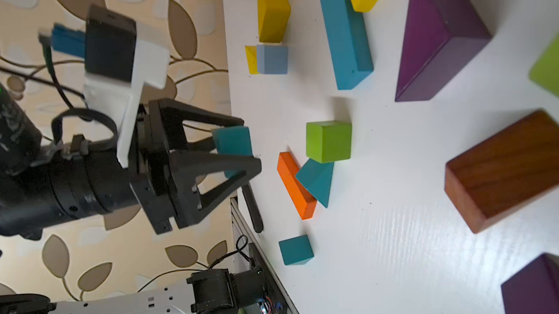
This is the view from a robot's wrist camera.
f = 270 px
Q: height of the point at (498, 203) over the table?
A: Roughly 1.0 inches.
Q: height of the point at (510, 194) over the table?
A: Roughly 0.9 inches.
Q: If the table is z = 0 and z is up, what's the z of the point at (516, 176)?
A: Roughly 0.7 inches.
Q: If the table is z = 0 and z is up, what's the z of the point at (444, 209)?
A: Roughly 0.0 inches.
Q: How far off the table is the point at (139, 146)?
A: Roughly 6.5 inches.
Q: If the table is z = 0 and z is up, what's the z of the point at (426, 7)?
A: Roughly 1.1 inches.
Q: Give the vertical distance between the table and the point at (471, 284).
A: Roughly 0.0 inches.
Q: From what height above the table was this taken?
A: Roughly 5.7 inches.
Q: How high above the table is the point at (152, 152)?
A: Roughly 6.1 inches.
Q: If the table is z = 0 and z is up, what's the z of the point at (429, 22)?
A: Roughly 1.1 inches.
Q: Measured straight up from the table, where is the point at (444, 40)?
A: Roughly 1.1 inches.
